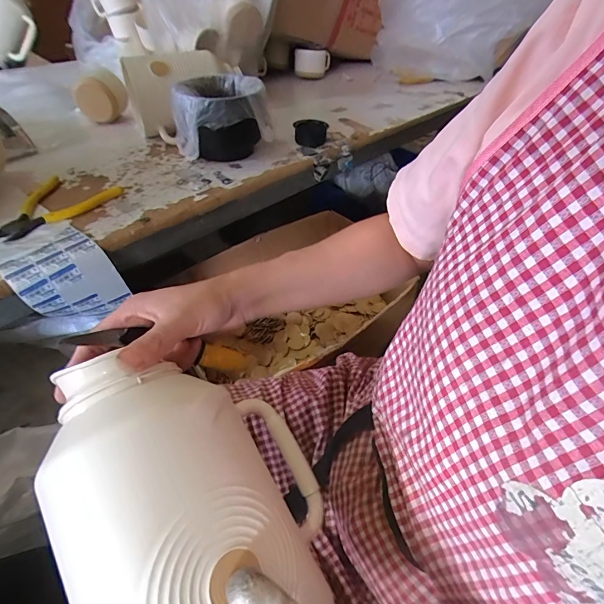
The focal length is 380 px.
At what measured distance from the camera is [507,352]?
20.2 centimetres

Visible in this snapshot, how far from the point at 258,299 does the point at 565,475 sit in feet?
0.84

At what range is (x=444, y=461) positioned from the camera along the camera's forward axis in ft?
0.75

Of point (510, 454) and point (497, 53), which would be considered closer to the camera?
point (510, 454)

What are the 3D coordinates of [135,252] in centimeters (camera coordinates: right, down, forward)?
(-23.1, -6.9, 52.9)

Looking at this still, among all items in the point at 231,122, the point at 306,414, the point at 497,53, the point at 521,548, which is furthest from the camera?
the point at 497,53

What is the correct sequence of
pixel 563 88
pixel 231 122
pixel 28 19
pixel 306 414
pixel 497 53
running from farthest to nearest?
pixel 28 19 → pixel 497 53 → pixel 231 122 → pixel 306 414 → pixel 563 88

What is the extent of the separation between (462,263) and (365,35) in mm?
1172

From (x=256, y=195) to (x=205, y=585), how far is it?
1.805 ft

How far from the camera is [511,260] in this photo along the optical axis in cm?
20.2

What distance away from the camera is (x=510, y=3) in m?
0.87

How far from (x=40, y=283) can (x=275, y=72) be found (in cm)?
93.7

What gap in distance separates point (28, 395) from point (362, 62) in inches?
48.14

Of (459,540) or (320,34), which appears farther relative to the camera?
(320,34)

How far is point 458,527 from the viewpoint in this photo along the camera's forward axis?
231 millimetres

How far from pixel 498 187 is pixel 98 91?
0.82 metres

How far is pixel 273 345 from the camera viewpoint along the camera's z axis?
2.369 feet

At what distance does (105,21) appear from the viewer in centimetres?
126.1

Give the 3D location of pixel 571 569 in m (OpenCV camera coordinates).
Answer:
(0.116, 0.115, 0.164)

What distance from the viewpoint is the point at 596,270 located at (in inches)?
6.85

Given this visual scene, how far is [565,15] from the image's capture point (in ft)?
0.72

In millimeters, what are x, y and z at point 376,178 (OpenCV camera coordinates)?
(287, -475, 1462)

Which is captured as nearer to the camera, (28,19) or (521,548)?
(521,548)
